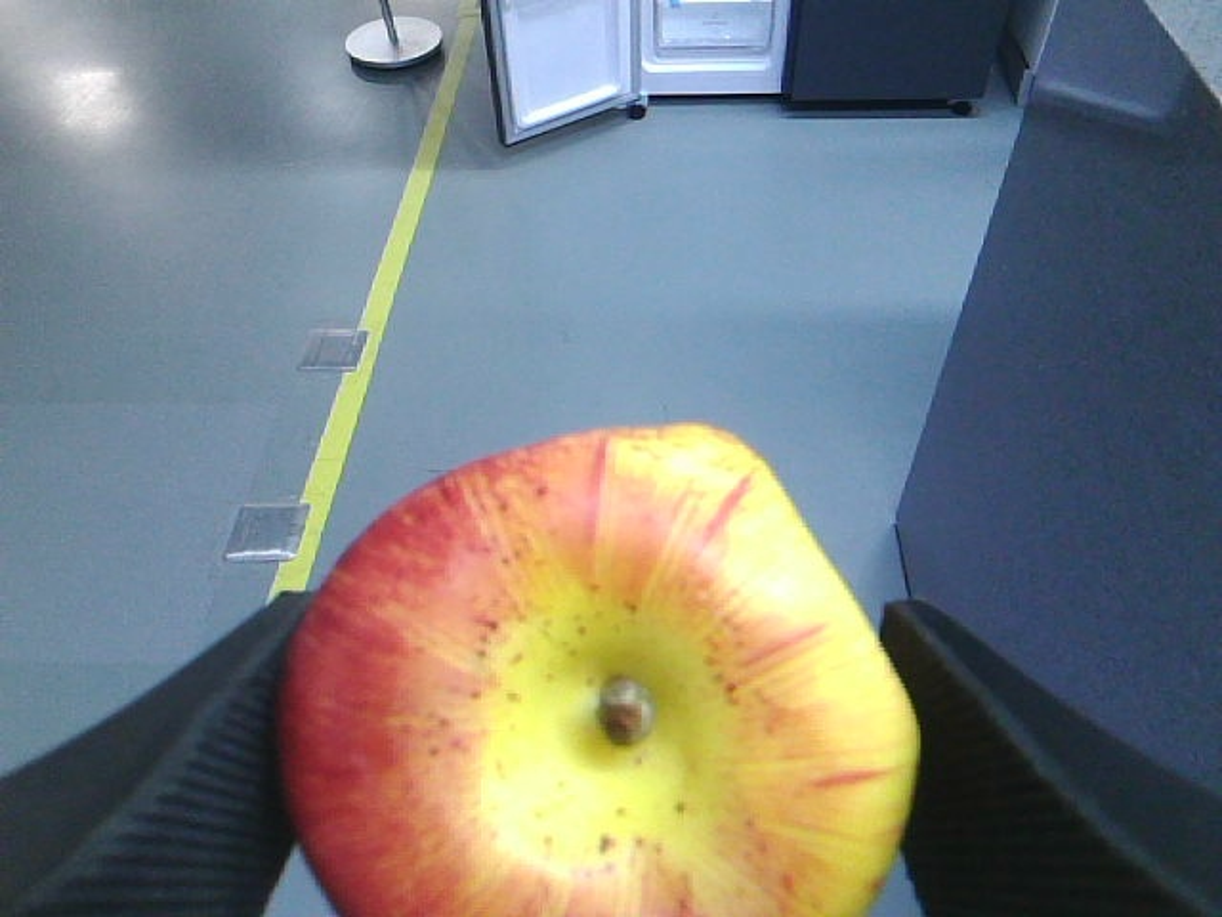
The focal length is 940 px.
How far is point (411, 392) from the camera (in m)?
1.766
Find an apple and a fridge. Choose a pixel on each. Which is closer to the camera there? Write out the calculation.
Apple: pixel (592, 686), depth: about 10.4 cm
Fridge: pixel (566, 58), depth: about 218.2 cm
Depths: 10.4 < 218.2
Closer: apple
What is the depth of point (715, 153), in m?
2.270
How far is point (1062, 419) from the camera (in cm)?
90.0
